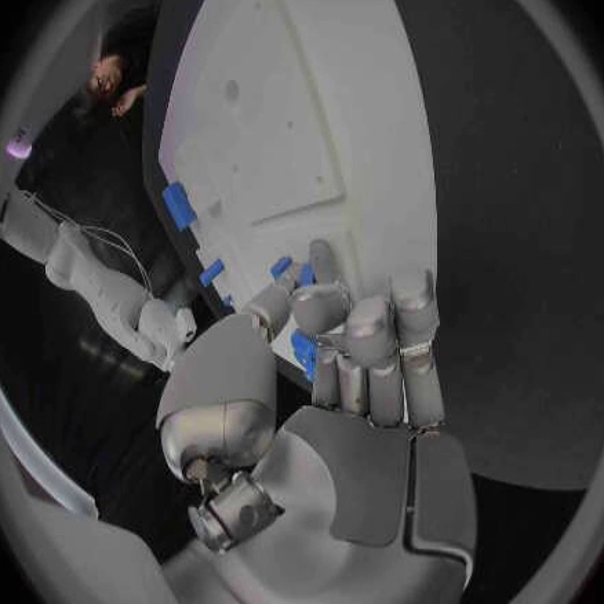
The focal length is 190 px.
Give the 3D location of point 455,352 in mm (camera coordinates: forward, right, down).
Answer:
(112, 116, 31)

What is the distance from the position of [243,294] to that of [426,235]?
271 millimetres

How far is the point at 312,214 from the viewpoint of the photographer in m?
0.130

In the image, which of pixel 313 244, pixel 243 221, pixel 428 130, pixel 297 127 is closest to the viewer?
pixel 428 130

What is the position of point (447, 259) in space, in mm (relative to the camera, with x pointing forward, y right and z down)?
(87, 83, -19)

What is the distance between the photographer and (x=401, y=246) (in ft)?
0.335

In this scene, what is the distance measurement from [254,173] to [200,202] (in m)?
0.122

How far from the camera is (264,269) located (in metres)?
0.212

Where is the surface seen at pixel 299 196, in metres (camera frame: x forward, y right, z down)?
(0.119, -0.002, -0.057)

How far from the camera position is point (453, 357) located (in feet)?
0.381

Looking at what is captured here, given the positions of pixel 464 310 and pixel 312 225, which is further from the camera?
pixel 312 225

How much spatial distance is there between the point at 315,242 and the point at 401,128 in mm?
83

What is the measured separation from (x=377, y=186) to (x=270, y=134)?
7.2 cm

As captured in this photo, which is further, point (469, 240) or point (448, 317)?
point (448, 317)

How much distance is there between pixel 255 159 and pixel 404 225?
4.30 inches

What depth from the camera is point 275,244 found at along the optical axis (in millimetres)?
176

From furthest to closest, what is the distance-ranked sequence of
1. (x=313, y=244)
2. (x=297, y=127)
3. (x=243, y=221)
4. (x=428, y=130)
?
(x=243, y=221), (x=313, y=244), (x=297, y=127), (x=428, y=130)

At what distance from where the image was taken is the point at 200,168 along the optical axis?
6.86 inches

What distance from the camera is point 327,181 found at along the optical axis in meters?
0.101

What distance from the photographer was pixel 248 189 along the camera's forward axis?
148 millimetres

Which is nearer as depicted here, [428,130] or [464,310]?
[428,130]

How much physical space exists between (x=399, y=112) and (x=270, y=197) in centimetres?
10.1

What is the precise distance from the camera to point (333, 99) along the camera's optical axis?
77 millimetres
